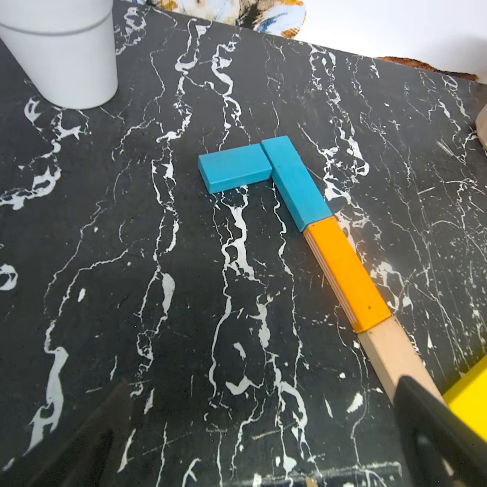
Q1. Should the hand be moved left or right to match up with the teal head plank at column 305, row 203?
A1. Right.

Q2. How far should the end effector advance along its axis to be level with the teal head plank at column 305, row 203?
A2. 16.1 centimeters.

